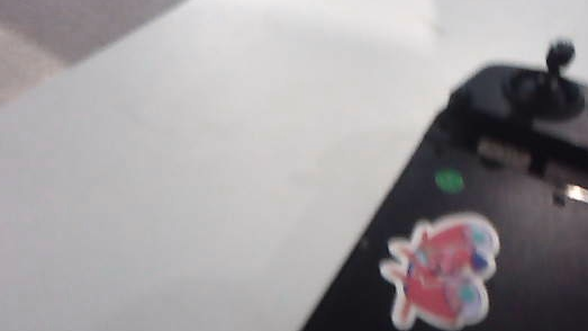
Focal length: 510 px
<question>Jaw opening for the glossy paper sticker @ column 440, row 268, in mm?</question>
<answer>Something like 37 mm.</answer>
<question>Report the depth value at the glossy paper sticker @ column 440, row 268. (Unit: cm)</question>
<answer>Maybe 16.3 cm.</answer>
